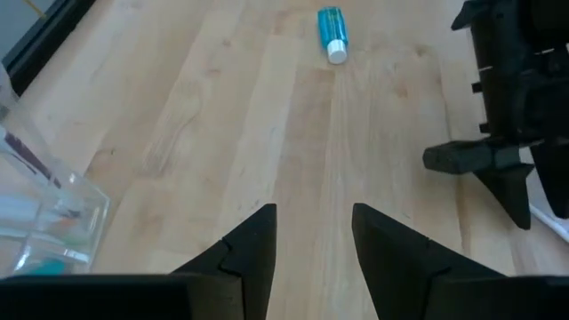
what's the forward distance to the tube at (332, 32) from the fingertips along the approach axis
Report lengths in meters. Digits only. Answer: 0.311
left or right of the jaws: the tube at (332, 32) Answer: right
